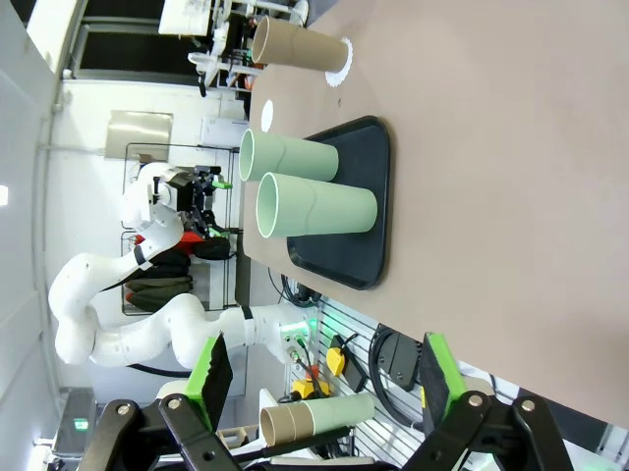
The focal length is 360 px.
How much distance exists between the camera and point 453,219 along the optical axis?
0.383 m

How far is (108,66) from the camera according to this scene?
3.534 m

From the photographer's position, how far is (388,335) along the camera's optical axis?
2.267ft

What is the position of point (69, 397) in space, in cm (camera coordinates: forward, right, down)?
(360.5, -329.9, 202.7)

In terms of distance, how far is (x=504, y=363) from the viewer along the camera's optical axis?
0.313 m

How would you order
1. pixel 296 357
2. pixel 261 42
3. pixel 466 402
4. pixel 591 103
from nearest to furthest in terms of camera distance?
pixel 466 402 → pixel 591 103 → pixel 261 42 → pixel 296 357

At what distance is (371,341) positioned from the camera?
722mm

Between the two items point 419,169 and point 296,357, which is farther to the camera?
point 296,357

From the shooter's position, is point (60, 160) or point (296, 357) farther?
point (60, 160)

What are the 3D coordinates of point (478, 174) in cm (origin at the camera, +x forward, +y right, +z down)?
(35.0, 17.3, -7.7)

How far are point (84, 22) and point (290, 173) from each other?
194.57 inches

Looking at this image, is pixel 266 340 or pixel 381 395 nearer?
pixel 381 395

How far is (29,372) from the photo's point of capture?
8.943 feet

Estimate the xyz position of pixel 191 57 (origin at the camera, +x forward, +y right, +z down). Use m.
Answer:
(2.661, -1.095, -1.647)

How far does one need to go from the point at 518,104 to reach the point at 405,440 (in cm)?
64.8

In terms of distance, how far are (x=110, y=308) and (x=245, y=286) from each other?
5.711 ft

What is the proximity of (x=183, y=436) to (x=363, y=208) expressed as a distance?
438mm

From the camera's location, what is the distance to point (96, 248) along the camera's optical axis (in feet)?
12.114

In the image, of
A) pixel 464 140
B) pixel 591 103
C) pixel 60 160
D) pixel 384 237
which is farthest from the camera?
pixel 60 160

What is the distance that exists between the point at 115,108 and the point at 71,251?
181.1 centimetres

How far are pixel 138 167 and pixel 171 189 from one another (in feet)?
12.195

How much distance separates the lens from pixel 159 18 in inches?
145.84

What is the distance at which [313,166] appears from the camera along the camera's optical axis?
0.594 meters
